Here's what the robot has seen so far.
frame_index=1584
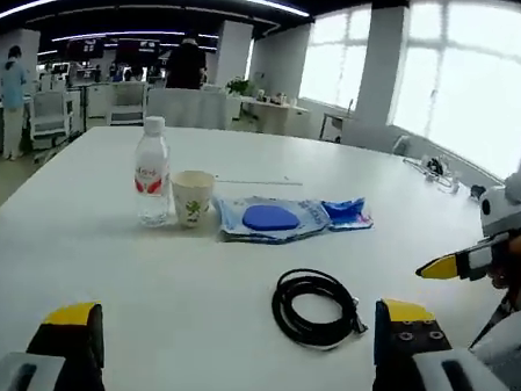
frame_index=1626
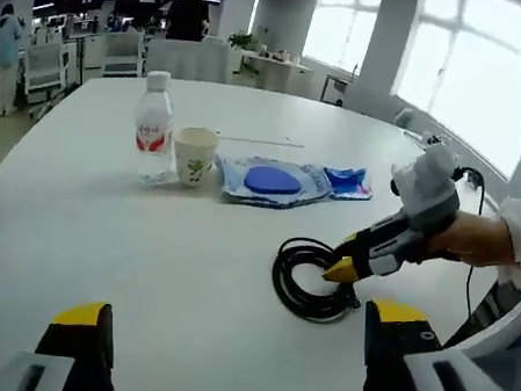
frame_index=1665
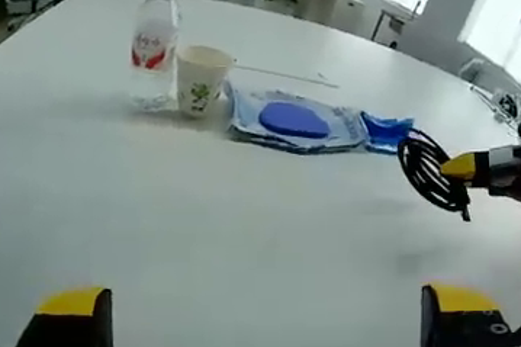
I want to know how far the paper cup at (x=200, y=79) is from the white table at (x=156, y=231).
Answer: 19.2 cm
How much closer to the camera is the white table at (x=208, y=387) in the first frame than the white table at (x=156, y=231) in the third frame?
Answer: 7.6 cm
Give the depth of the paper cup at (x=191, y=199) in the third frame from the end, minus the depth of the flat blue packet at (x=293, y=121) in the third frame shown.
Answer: -7.0 cm
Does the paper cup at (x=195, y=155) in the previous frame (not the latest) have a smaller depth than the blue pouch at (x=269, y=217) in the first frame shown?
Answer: yes
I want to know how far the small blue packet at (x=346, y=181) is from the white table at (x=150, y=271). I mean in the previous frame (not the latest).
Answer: 43.0 cm
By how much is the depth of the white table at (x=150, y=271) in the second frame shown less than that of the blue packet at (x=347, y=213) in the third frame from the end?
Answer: 24.2 cm
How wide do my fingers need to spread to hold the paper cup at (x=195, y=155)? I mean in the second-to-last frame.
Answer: 5.6 cm
